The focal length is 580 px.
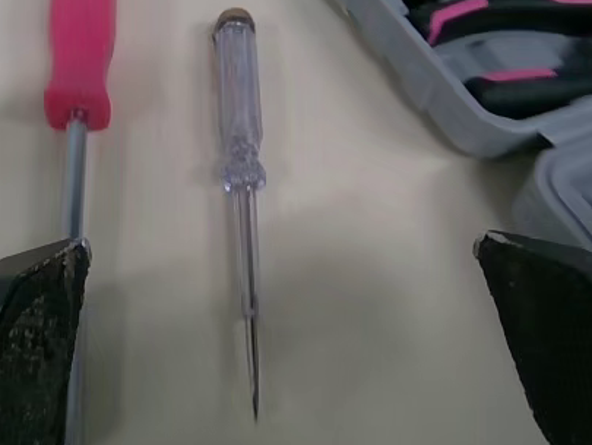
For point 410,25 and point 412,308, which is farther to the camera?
point 410,25

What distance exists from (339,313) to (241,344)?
0.026 m

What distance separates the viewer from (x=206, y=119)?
16.1 centimetres

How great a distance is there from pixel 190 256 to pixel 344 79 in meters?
0.078

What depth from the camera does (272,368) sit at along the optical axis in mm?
132

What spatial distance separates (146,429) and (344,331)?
0.051 metres

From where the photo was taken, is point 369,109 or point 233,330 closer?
point 233,330

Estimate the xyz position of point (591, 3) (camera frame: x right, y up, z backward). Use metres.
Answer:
(0.106, 0.079, -0.214)

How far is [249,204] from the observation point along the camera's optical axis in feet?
0.495

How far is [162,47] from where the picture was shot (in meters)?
0.168

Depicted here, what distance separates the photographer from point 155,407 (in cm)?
12.0

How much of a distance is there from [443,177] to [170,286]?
0.085 meters

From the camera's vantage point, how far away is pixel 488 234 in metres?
0.103

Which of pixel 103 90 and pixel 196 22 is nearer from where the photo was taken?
pixel 103 90

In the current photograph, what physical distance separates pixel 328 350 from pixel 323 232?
0.031 m

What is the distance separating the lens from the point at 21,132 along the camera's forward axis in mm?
141

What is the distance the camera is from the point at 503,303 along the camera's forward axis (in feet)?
0.323

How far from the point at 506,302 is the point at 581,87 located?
119 mm

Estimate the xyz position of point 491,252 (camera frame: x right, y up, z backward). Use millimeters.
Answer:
(33, -5, -101)

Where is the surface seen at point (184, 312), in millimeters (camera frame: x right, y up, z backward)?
(-26, -21, -132)

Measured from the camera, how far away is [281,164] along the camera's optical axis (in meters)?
0.160

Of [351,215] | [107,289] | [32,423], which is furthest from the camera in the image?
[351,215]

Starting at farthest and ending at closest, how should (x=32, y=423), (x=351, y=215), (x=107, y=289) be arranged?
(x=351, y=215) > (x=107, y=289) > (x=32, y=423)
